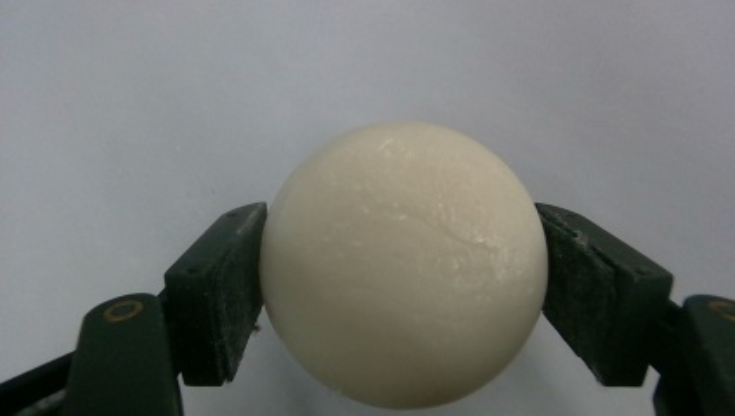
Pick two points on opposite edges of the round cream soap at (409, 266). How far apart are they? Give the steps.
Physical span ~ 6.1 cm
Endpoints: (260, 266), (546, 266)
Span in pixels = 546 - 260 = 286 px
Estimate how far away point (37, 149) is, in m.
0.142
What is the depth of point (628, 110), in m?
0.132
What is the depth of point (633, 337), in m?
0.067
